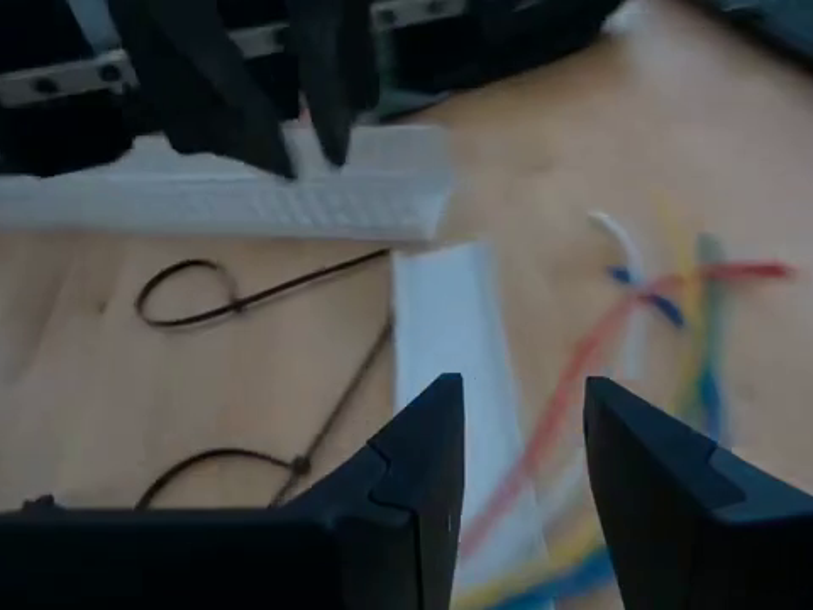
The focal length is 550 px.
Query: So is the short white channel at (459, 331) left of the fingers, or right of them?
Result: left
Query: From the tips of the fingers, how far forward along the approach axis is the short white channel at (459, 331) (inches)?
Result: 6.4
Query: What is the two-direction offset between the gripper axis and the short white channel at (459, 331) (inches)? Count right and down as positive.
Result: [-0.5, 2.1]
